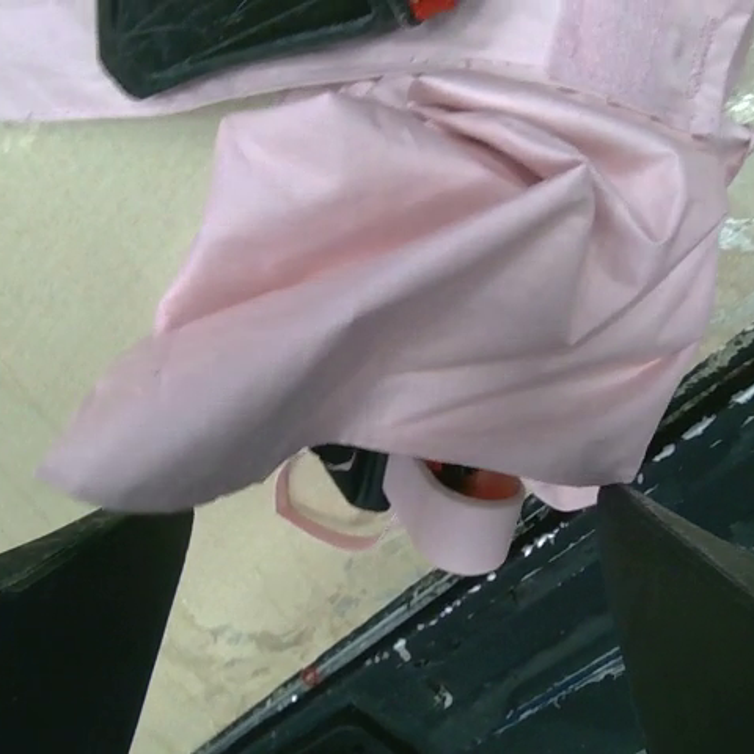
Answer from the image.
**Going 0.098 meters along the direction the fingers point: short of the thin pink strap seen at [354, 542] still? Format: JSON**
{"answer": false}

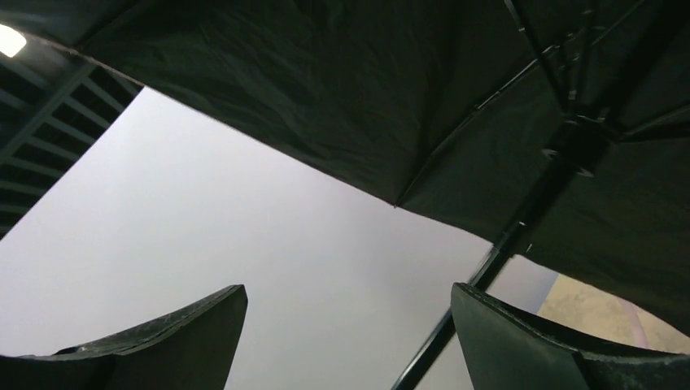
**Going 0.34 meters along the direction the fingers point: short of the umbrella seen at [420, 97] still? Format: JSON**
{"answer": false}

